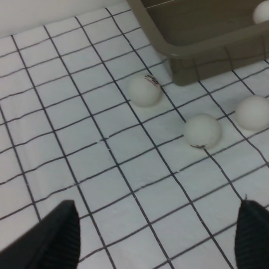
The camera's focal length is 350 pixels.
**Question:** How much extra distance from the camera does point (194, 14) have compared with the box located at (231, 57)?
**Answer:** 10.1 cm

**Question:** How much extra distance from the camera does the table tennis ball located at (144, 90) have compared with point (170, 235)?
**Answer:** 6.9 cm

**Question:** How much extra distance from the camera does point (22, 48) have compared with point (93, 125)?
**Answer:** 8.5 cm

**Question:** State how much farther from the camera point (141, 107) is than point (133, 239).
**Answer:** 9.2 cm

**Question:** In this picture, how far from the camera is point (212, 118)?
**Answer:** 38.4 cm

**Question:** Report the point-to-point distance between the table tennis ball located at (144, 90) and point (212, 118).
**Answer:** 8.6 cm

